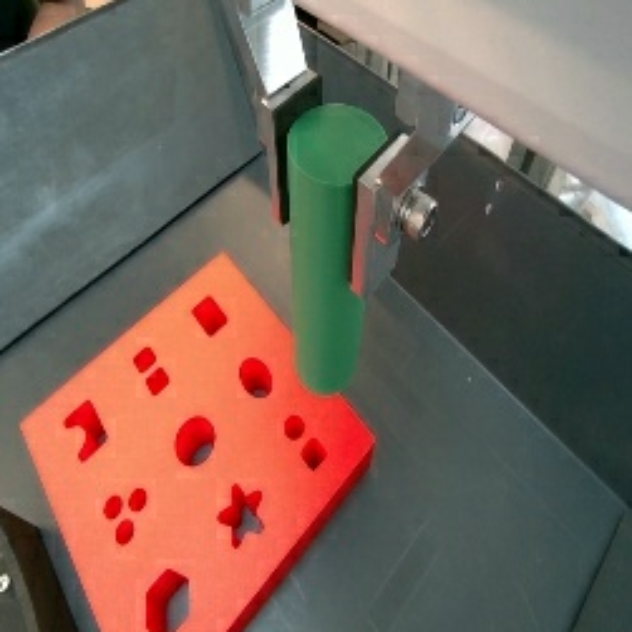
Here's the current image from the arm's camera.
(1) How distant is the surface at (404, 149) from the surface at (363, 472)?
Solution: ~11.6 in.
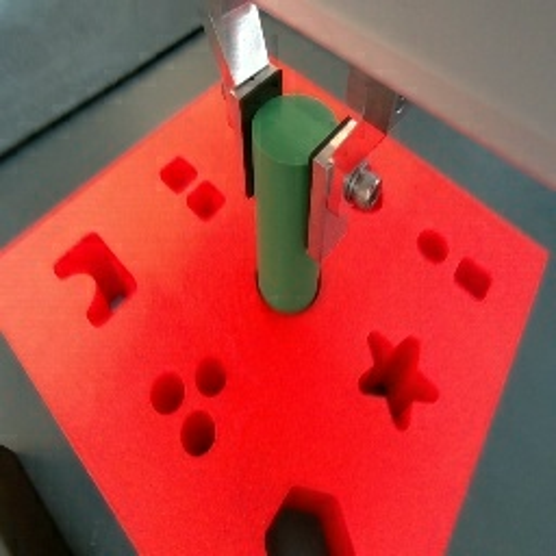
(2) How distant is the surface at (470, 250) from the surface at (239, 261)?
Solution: ~5.2 in.
